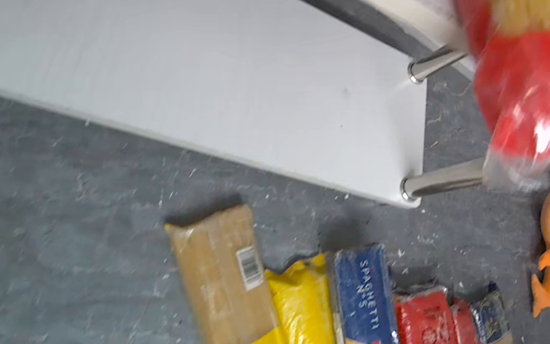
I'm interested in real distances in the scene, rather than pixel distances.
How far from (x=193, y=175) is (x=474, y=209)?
0.446 meters

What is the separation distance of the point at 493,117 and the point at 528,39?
1.22 inches

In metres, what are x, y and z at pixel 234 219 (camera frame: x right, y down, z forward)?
(-0.039, 0.044, 0.450)

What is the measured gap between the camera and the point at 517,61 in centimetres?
13.6

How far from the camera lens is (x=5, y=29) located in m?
0.369

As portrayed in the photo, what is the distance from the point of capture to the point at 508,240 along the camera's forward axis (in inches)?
25.66

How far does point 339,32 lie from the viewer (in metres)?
0.500

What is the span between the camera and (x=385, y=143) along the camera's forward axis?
49.9 cm

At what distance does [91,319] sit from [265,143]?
0.709 feet

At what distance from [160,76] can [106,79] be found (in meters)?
0.045

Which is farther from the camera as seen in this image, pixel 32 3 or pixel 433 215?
pixel 433 215

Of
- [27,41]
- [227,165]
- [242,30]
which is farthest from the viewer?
[227,165]

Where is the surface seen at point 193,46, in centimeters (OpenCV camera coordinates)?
(-7.7, -11.9, 42.7)

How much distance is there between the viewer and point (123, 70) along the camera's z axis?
15.67 inches

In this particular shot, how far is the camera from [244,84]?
44.1 centimetres

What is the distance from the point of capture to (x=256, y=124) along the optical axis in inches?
17.21

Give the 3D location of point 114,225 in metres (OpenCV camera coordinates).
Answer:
(-0.148, 0.046, 0.436)

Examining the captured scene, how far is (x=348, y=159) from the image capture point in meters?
0.474

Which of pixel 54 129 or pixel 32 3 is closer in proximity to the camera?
pixel 32 3

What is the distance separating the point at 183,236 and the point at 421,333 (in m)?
0.297

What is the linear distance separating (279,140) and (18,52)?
229 mm

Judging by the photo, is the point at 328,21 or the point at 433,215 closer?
the point at 328,21

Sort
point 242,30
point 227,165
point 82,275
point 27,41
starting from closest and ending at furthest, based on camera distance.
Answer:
point 27,41
point 82,275
point 242,30
point 227,165
